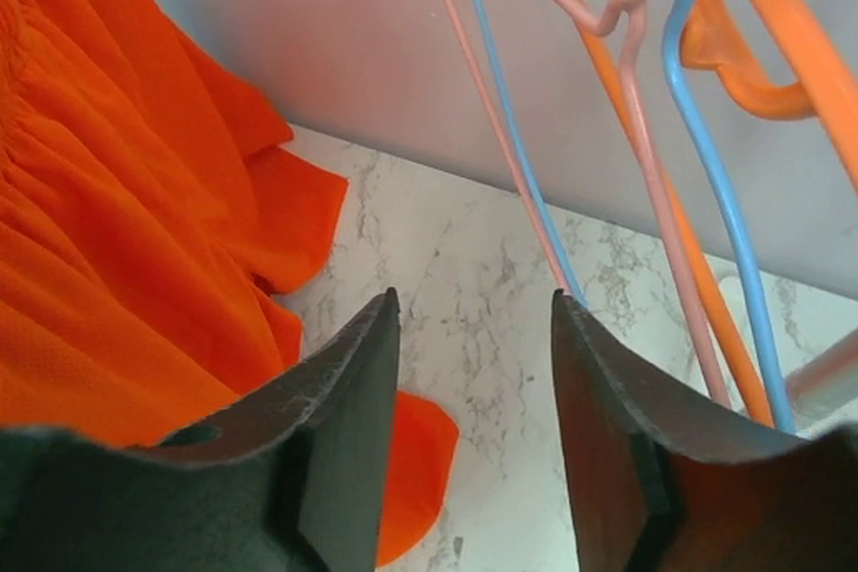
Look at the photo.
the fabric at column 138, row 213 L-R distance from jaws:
left: 14 cm
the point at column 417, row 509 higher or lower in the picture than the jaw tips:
lower
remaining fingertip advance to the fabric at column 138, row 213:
9 cm
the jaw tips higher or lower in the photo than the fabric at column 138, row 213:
lower
